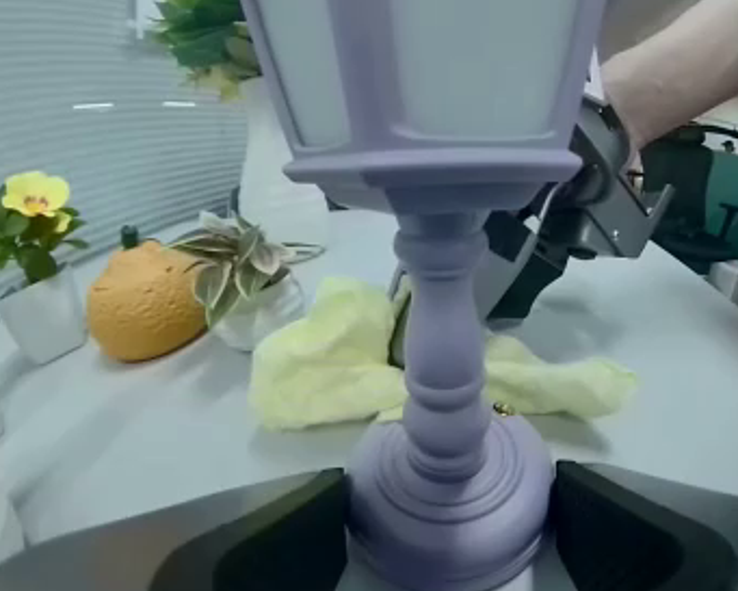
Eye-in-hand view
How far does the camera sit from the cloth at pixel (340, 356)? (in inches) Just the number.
5.2
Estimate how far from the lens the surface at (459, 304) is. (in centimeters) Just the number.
6.4
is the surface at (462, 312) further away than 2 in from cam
yes
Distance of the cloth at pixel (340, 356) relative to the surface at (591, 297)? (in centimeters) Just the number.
21.1
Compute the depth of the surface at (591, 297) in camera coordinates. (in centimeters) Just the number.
22.2
